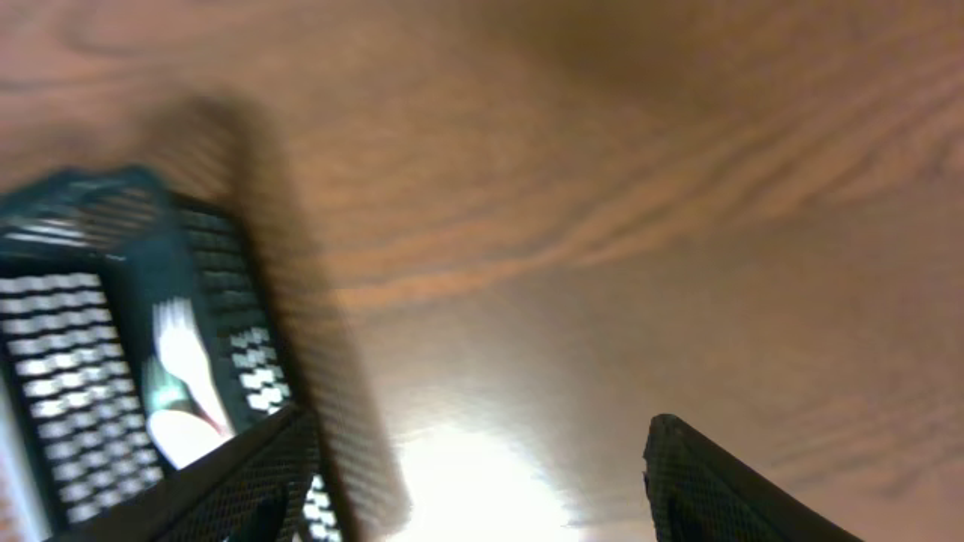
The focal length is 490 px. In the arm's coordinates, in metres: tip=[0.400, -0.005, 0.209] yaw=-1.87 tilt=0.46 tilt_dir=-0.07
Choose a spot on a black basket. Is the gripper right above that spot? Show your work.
Black basket: pixel (115, 247)
Where the gripper would land: (518, 329)
Error right in the image ≈ -0.271 m
Error up in the image ≈ 0.053 m
Image right, in the arm's axes = (cos(yaw), sin(yaw)) = (cos(-1.87), sin(-1.87)) = (-0.295, -0.956)
Image up, in the arm's axes = (-sin(yaw), cos(yaw)) = (0.956, -0.295)
Move = error right × image right + error up × image up = -0.271 × (-0.295, -0.956) + 0.053 × (0.956, -0.295) = (0.131, 0.243) m
Target = tip + move = (0.400, -0.005) + (0.131, 0.243) = (0.531, 0.238) m
Length of the move = √(0.131² + 0.243²) = 0.276 m
Lined up (within 0.02 m)? 0.276 ≥ 0.02, so no
